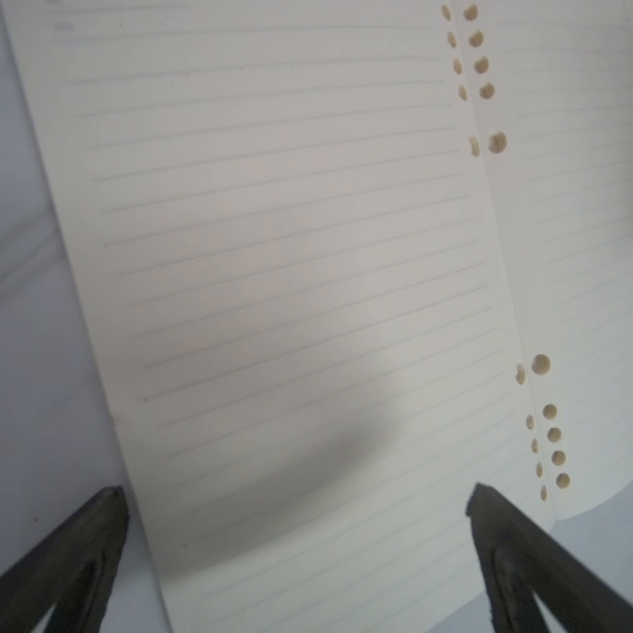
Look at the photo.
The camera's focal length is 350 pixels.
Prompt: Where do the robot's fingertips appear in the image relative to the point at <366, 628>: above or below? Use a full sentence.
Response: In the image, the robot's fingertips are above the point at <366, 628>.

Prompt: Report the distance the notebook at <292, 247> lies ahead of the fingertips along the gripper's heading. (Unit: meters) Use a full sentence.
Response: The remaining forward travel before the fingers are even with the notebook at <292, 247> is 0.05 meters.

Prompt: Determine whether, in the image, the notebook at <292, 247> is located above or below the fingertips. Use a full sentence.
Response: The notebook at <292, 247> appears above the fingertips in the image.

